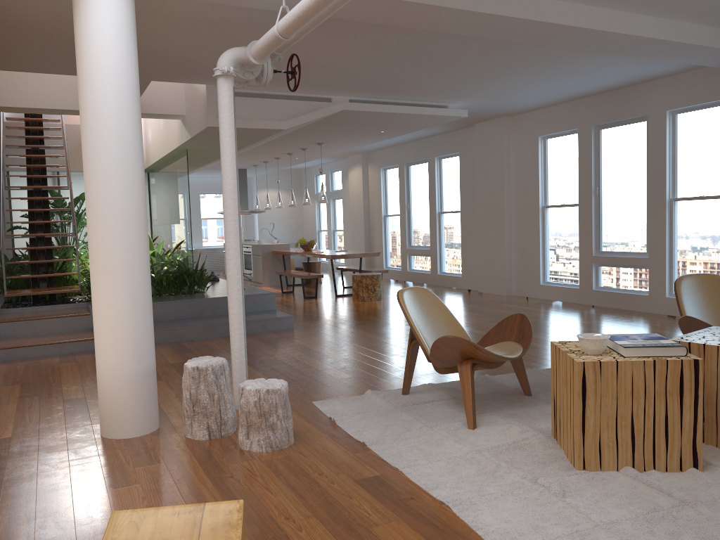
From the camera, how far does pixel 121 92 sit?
344 cm

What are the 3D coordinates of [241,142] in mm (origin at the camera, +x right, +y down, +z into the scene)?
(-1520, -1637, 7999)

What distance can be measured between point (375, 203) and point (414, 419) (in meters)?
10.1

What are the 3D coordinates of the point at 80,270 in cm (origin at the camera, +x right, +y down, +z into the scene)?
(-369, 0, 823)

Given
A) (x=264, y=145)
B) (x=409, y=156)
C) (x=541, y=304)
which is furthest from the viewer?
(x=409, y=156)

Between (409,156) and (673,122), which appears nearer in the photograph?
(673,122)

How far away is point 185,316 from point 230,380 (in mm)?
2595

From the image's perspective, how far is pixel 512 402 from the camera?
3.96 metres

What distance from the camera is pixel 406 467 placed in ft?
9.68

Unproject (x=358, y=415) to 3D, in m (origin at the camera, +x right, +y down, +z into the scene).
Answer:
(-0.01, 0.88, 3.77)

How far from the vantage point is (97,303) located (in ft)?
11.5

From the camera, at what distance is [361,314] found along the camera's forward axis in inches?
318

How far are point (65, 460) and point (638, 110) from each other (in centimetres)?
700

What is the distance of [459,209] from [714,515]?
8.78 m

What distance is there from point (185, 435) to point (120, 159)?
5.19ft

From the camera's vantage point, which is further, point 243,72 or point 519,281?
point 519,281

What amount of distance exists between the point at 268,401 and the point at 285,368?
76.1 inches

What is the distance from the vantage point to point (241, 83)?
4.37 meters

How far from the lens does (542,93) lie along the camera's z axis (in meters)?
7.70

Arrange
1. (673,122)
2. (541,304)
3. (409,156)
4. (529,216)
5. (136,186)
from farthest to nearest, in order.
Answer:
(409,156)
(529,216)
(541,304)
(673,122)
(136,186)

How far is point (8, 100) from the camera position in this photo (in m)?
6.80

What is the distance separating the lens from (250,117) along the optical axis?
276 inches

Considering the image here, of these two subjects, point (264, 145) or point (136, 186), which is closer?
point (136, 186)
